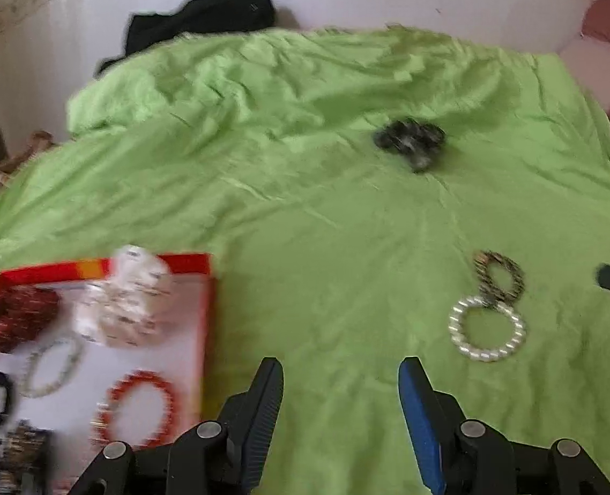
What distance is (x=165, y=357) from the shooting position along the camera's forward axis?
21.2 cm

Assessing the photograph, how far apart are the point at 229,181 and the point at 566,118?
0.584 meters

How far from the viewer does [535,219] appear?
1.141 feet

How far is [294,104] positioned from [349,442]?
484 millimetres

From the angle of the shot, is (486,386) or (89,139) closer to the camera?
(486,386)

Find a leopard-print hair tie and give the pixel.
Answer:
(499, 272)

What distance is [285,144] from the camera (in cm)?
48.3

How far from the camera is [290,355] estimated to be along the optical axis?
220 millimetres

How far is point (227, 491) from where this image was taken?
6.0 cm

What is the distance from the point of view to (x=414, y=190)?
15.22 inches

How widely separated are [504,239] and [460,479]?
1.073ft

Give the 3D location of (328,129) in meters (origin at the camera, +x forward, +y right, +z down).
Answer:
(0.505, 0.034, -0.190)

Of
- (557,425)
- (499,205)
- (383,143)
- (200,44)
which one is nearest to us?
(557,425)

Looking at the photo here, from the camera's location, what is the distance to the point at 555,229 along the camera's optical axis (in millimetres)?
332

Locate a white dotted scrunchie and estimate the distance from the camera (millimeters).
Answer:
[125, 298], 207 millimeters

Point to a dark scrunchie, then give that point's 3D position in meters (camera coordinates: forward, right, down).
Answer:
[410, 136], at (0.415, 0.140, -0.154)

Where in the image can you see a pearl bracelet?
(487, 329)

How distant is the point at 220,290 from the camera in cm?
26.3

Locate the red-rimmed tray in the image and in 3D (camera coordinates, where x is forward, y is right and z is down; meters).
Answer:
[208, 309], at (0.230, -0.071, 0.043)

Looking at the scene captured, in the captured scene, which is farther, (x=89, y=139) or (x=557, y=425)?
(x=89, y=139)

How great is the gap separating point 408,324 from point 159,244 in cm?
25.1

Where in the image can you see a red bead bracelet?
(136,408)

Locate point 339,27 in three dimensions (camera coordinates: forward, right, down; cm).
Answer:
(69.7, 6.9, -56.1)
